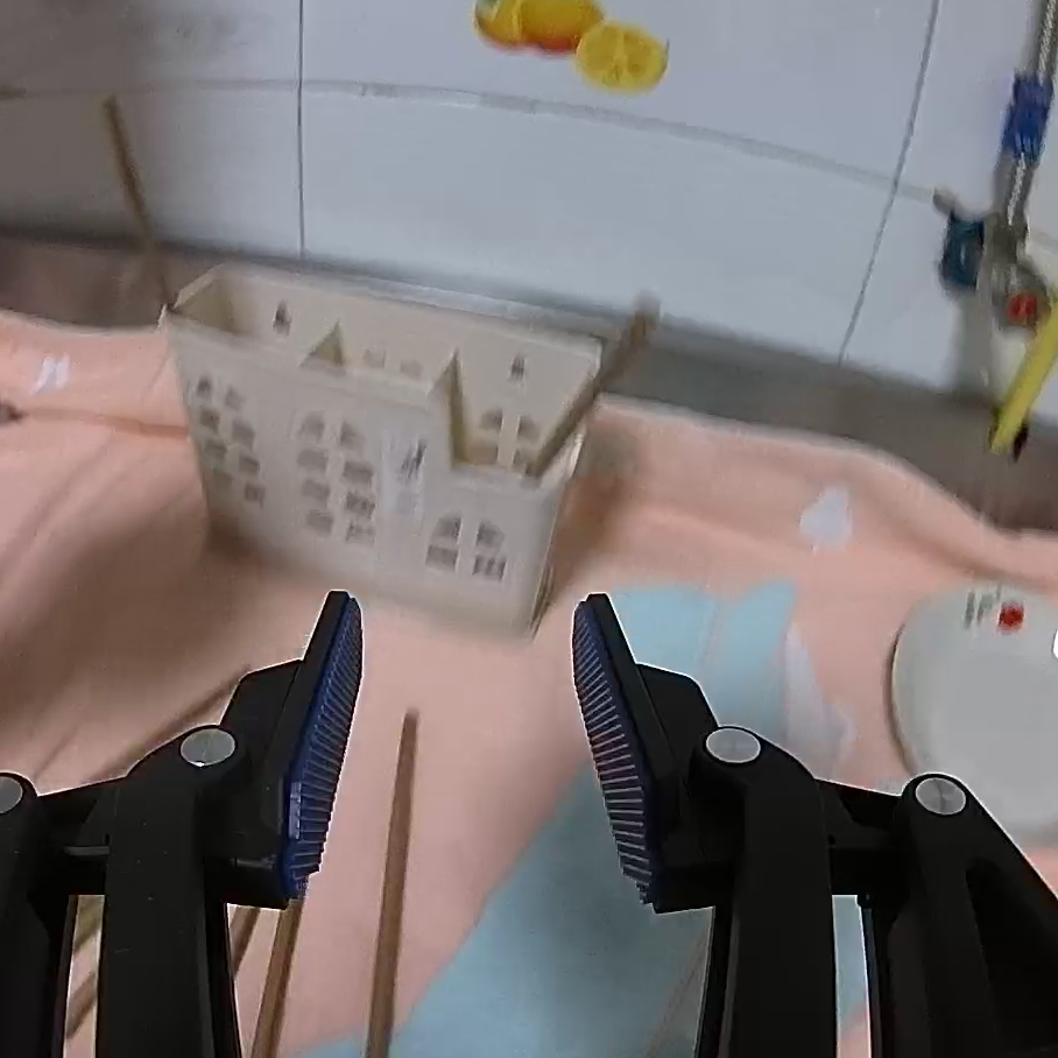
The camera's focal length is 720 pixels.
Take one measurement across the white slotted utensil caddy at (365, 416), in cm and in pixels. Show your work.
True span ≈ 13.9 cm
Edge pixels: (329, 572), (393, 299)
Span in the image = √((393 - 329)² + (572 - 299)²) = 280 px
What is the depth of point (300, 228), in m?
0.422
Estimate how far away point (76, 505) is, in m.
0.399
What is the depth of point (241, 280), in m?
0.348
